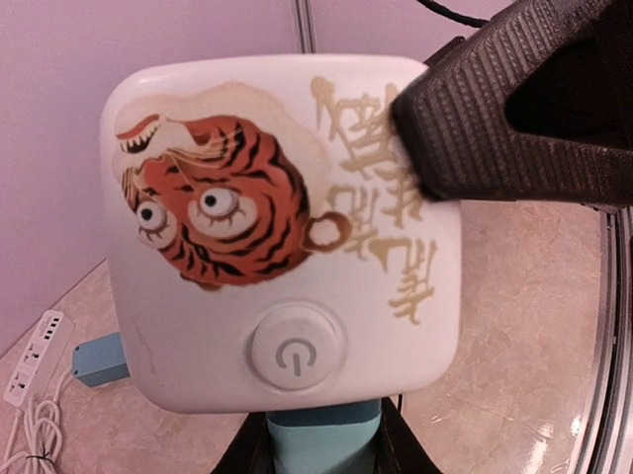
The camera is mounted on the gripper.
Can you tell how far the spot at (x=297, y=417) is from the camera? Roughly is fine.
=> 7 cm.
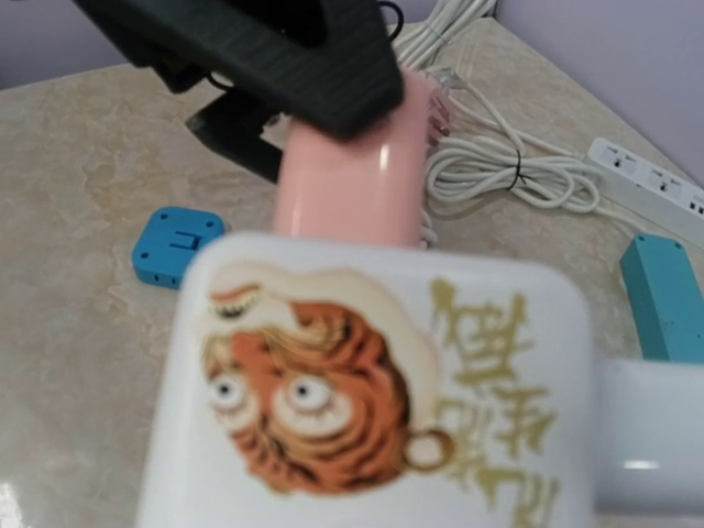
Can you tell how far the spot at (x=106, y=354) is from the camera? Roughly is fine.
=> 34 cm.
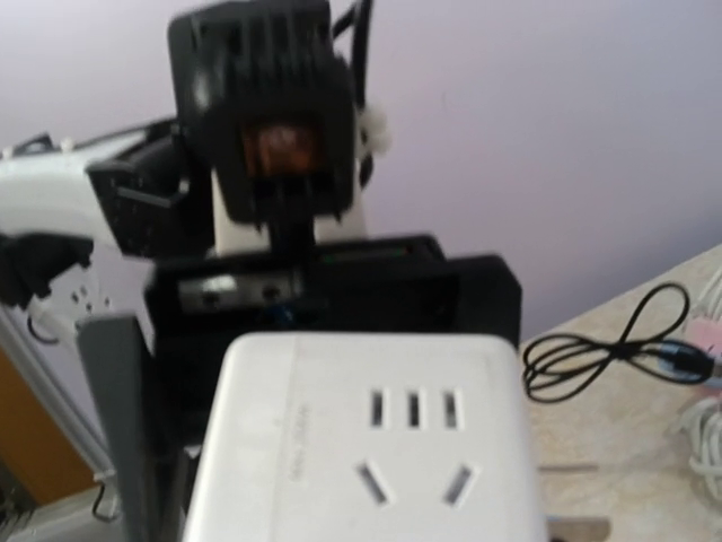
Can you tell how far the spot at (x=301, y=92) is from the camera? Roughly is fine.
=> 12 cm.
